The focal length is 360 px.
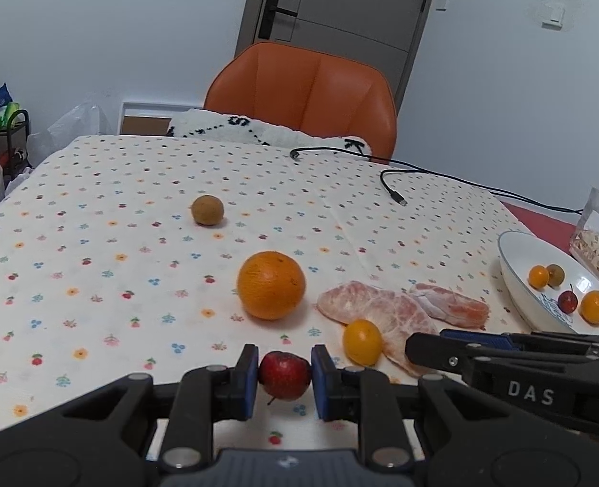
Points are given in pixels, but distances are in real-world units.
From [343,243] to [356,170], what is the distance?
0.22 m

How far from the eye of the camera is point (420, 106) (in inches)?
62.94

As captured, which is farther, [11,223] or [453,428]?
[11,223]

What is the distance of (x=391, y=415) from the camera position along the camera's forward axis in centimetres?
7.4

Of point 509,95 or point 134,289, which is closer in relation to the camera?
point 134,289

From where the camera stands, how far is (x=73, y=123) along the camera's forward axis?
1200mm

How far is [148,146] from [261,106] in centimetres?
50.7

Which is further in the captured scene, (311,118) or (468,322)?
(311,118)

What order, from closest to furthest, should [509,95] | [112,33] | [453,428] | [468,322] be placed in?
1. [453,428]
2. [468,322]
3. [509,95]
4. [112,33]

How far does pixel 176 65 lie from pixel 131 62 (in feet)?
0.71

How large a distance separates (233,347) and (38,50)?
181.2 centimetres

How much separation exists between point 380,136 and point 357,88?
0.15 metres

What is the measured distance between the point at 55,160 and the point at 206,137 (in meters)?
0.44

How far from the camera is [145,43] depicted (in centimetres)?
132.2

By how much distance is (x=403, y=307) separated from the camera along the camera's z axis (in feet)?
0.74

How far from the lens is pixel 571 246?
1.673 feet

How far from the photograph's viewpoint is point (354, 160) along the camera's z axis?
0.56m

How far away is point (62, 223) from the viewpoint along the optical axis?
247mm

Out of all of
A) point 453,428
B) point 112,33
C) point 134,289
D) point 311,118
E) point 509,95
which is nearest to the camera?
point 453,428

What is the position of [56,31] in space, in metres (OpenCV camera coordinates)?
(-1.100, -1.011, 1.139)

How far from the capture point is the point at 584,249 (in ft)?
1.55

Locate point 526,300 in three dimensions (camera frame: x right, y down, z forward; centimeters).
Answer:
(19.8, 4.6, 26.2)

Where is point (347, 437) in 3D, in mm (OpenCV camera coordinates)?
(25, 96, 157)
